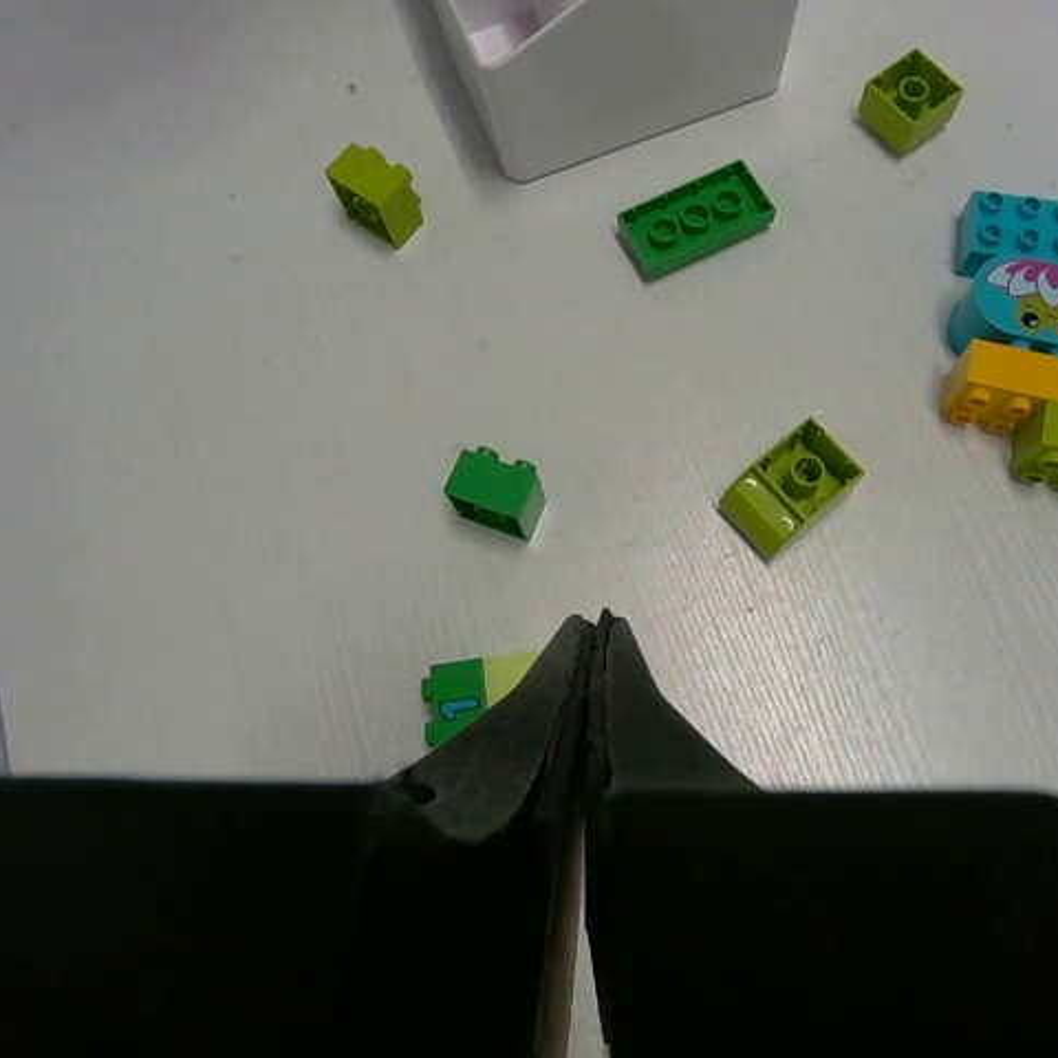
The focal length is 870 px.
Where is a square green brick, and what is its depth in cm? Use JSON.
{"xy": [909, 104], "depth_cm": 38.7}
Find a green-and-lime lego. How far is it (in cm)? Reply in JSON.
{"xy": [801, 479], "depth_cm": 34.8}
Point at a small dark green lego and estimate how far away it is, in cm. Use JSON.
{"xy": [497, 494], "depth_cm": 32.7}
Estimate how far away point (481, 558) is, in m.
0.352
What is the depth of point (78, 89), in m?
0.423
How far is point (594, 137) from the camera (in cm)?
39.0
